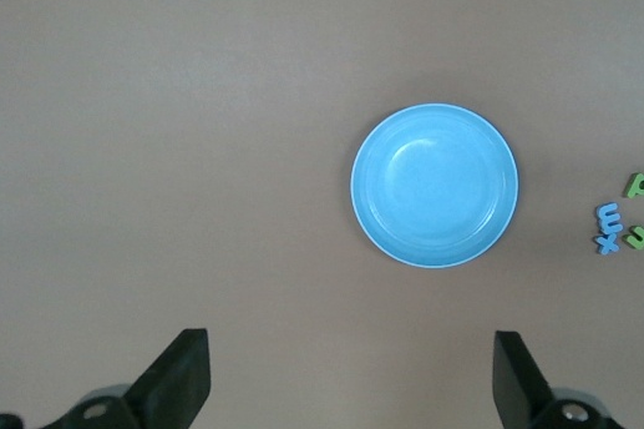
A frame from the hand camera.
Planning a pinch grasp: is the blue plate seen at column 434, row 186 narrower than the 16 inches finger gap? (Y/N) Y
